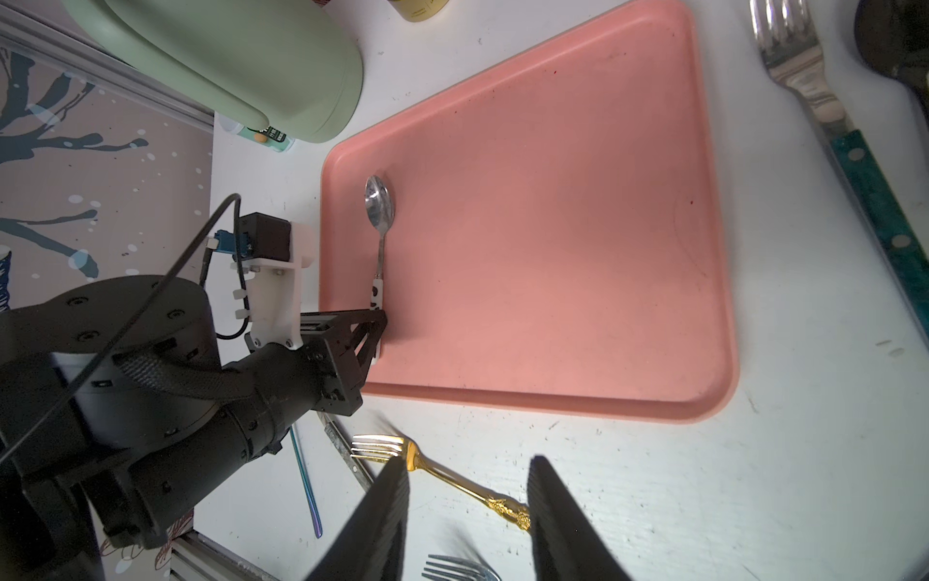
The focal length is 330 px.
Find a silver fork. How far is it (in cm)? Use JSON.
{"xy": [782, 21], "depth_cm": 19.7}
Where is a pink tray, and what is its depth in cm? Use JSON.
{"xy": [559, 303], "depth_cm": 25.2}
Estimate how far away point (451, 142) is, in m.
0.315
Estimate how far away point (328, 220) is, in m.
0.399
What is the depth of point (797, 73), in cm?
19.1
